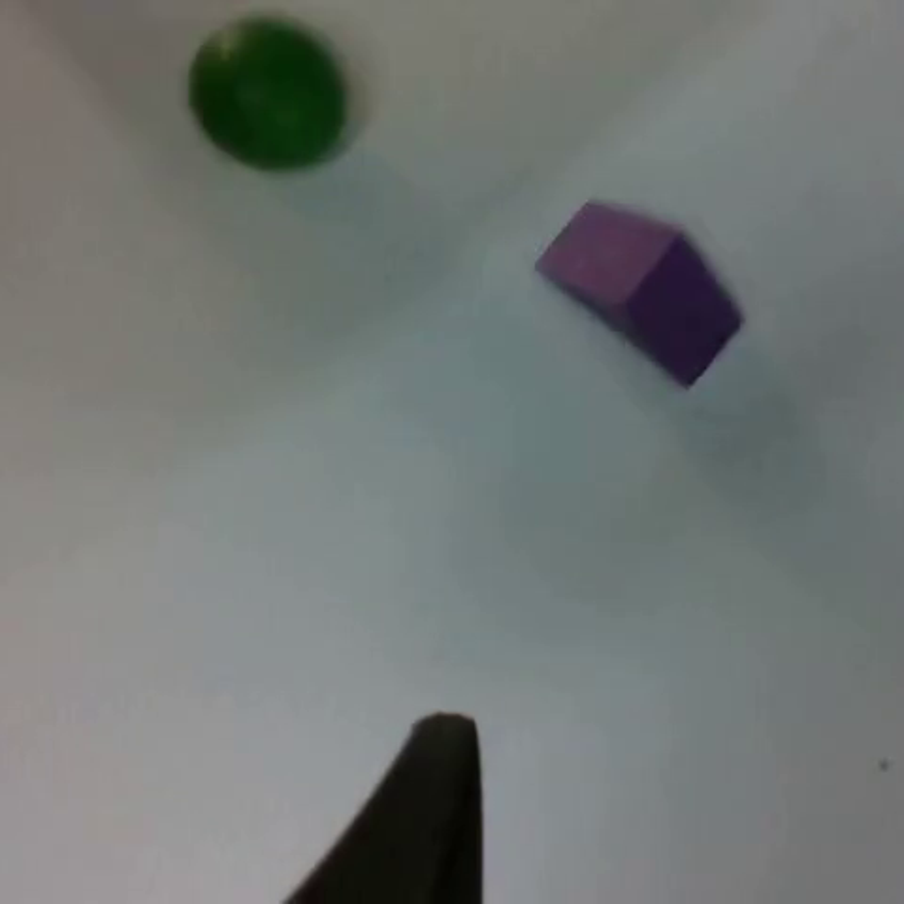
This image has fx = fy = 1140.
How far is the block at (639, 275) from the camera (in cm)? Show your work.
Physical size ≈ 5.8 cm
Endpoints: (571, 221), (726, 344)
Size in the image = √((726 − 571)² + (344 − 221)²) = 198 px
Distance from the camera = focal length × physical size ÷ size in the image = 1140 × 5.8 ÷ 198 = 33.4 cm
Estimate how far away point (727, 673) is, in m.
0.329
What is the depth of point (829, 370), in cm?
34.0
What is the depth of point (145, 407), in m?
0.326
